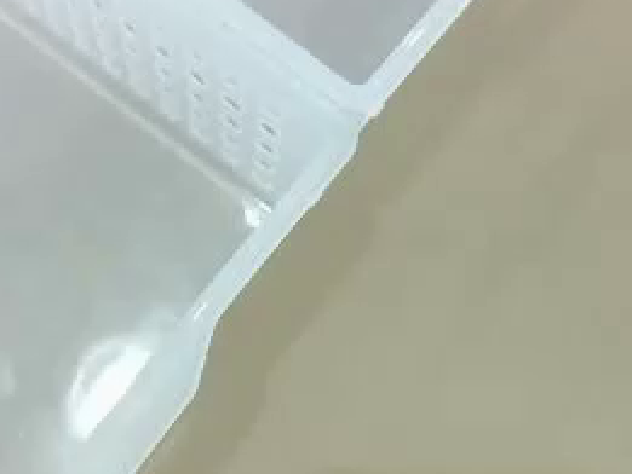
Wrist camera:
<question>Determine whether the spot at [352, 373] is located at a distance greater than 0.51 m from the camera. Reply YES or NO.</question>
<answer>NO</answer>
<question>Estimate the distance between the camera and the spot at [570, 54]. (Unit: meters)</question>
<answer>0.290 m</answer>
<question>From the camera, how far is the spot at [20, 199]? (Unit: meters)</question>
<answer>0.267 m</answer>
